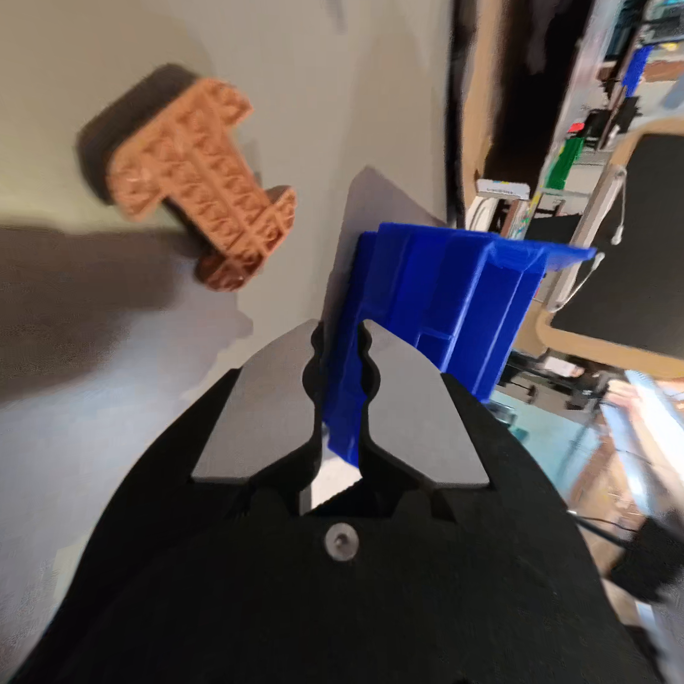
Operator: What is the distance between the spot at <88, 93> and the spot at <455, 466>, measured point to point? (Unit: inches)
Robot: A straight line from the spot at <88, 93> to the spot at <455, 466> would be 6.1 inches long.
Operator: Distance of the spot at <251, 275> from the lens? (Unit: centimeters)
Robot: From the lens, the spot at <251, 275> is about 13.9 centimeters away.
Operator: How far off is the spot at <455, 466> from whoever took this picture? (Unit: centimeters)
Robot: Seen from the camera, the spot at <455, 466> lies at a depth of 6.7 centimeters.
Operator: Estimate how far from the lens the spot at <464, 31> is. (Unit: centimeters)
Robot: The distance between the lens and the spot at <464, 31> is 23.1 centimeters.
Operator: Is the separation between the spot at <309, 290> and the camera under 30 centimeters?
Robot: Yes
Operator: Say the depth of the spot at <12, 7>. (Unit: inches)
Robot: The distance from the camera to the spot at <12, 7> is 3.0 inches.
